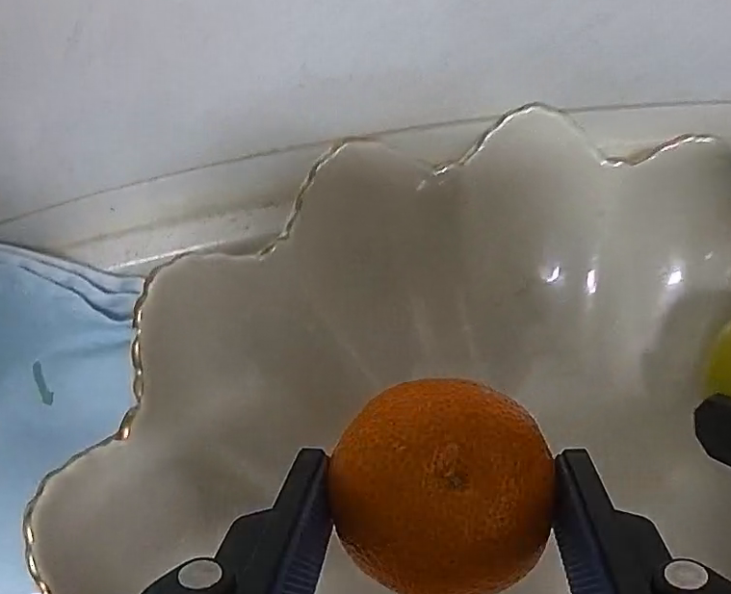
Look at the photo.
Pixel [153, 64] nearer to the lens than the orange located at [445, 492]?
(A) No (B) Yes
A

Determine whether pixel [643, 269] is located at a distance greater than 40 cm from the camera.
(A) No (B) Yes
A

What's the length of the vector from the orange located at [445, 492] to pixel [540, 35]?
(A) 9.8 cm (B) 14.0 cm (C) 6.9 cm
B

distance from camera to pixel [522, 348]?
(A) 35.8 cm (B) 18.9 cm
B

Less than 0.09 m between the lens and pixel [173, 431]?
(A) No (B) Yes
A

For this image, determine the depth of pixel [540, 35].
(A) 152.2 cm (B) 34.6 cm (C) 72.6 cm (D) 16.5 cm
D

